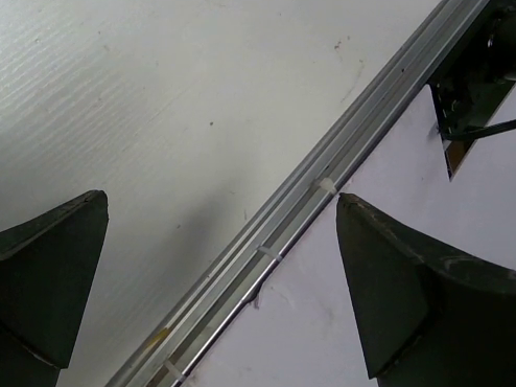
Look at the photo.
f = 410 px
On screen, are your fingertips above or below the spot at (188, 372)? above
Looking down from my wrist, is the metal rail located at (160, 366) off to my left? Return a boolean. true
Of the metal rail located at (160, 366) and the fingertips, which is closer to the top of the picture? the fingertips
